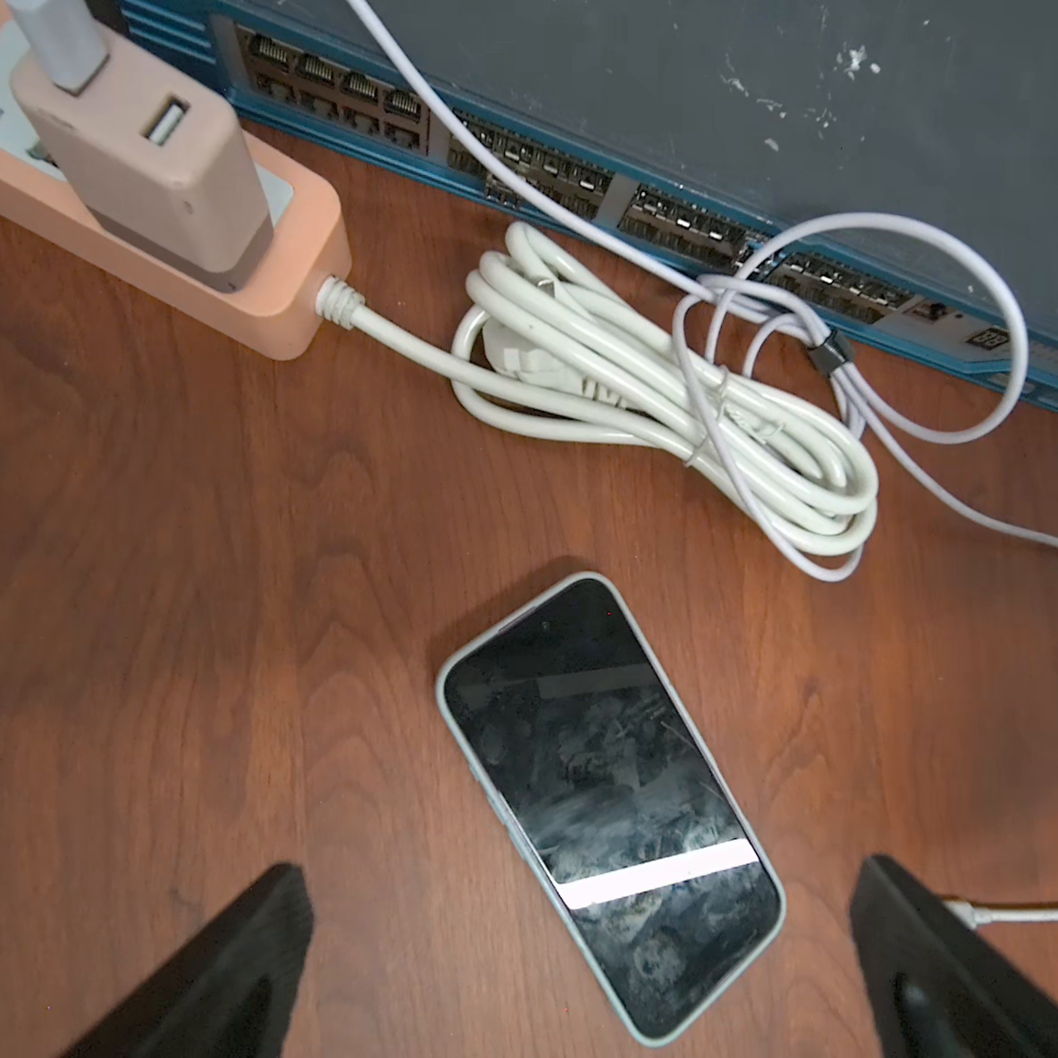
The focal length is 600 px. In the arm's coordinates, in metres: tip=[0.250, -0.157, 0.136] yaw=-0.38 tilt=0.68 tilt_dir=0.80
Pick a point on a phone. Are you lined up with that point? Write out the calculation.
Phone: at (591, 761)
Going straight down, the gripper lands at: (491, 743)
Offset right in the picture ≈ 0.037 m
Offset up in the picture ≈ -0.008 m
Picture right, in the arm's axes = (cos(yaw), sin(yaw)) = (cos(-0.38), sin(-0.38)) = (0.929, -0.371)
Picture up, in the arm's axes = (-sin(yaw), cos(yaw)) = (0.371, 0.929)
Move = offset right × picture right + offset up × picture up = 0.037 × (0.929, -0.371) + (-0.008) × (0.371, 0.929) = (0.031, -0.021) m
Goal = tip + move = (0.250, -0.157) + (0.031, -0.021) = (0.281, -0.178) m
Length of the move = √(0.031² + (-0.021)²) = 0.037 m
Lined up (within 0.02 m)? 0.037 ≥ 0.02, so no
